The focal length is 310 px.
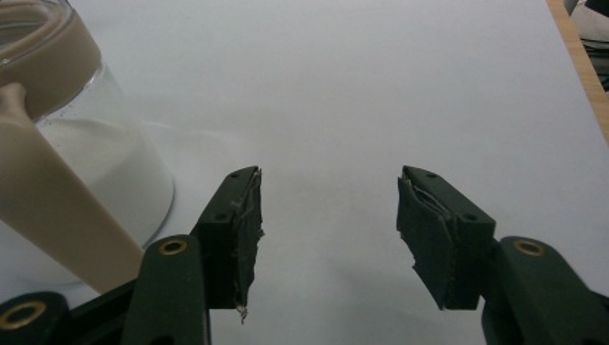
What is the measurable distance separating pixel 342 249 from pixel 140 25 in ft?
1.166

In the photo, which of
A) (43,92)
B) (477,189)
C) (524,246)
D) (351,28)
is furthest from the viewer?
(351,28)

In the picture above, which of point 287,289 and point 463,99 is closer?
point 287,289

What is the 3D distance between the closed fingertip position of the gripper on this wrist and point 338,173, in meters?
0.067

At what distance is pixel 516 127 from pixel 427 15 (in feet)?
0.562

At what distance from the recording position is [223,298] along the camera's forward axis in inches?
2.99

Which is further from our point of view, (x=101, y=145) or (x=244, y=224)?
(x=101, y=145)

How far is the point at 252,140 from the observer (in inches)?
7.99

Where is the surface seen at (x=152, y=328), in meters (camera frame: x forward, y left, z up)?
(0.050, 0.024, -0.025)

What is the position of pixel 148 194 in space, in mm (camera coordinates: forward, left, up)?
(152, 76, -11)

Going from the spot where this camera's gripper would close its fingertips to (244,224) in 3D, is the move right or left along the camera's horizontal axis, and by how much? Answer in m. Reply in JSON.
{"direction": "left", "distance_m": 0.024}

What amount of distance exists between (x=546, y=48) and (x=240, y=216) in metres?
0.290

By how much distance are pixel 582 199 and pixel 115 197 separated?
0.714 ft

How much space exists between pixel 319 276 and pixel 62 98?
117mm

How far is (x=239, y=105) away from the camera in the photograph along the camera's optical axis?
0.229 meters

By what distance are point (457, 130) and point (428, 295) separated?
0.109 meters

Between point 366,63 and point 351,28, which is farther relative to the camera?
point 351,28

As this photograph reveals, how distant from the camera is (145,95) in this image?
9.85 inches

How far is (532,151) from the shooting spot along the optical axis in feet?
0.574

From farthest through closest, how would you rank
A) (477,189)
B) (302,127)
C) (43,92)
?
(302,127) > (477,189) > (43,92)

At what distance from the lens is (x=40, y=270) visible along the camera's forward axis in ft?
0.444

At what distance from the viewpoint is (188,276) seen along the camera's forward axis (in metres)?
0.061

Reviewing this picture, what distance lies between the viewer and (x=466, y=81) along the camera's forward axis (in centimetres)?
22.5

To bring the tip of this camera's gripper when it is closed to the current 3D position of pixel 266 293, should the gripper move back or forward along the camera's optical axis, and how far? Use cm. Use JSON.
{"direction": "forward", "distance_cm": 2.3}

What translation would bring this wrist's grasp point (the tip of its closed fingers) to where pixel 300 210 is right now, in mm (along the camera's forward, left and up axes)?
(51, 10, -11)

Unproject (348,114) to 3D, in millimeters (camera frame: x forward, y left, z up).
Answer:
(211, -31, 40)

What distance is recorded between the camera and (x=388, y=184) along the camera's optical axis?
0.169 metres
